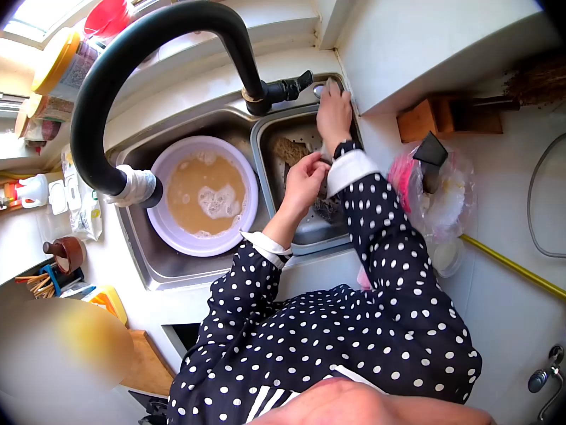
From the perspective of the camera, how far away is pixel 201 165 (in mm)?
590

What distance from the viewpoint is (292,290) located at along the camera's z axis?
474 mm

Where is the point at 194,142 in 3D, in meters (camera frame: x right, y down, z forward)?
(-0.251, -0.200, 0.559)

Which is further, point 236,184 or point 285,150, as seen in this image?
point 236,184

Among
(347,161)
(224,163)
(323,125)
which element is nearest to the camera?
(347,161)

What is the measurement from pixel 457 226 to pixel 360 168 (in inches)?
8.88

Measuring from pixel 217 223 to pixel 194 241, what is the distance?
88 millimetres

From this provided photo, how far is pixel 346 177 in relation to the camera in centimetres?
34.6

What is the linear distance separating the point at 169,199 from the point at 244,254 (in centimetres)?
40.4

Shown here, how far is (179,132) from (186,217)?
25.9 centimetres

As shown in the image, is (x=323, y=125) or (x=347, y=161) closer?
(x=347, y=161)

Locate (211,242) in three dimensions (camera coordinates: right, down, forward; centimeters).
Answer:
(-20.2, 8.5, 58.7)

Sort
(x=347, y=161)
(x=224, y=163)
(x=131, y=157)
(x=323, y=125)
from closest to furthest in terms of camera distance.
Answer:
1. (x=347, y=161)
2. (x=323, y=125)
3. (x=131, y=157)
4. (x=224, y=163)

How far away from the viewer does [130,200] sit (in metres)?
0.184

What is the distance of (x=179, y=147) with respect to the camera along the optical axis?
0.547 meters

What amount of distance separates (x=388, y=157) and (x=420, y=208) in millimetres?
176

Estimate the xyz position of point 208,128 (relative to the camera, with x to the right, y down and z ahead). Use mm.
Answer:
(-196, -223, 522)

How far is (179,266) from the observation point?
1.798 ft

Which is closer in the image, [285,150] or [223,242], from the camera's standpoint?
[285,150]

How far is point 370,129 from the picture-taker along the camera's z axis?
1.364 ft

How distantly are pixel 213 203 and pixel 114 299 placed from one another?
42.1cm

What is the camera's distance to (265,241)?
1.106 ft

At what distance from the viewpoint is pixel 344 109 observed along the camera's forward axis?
37.4 cm
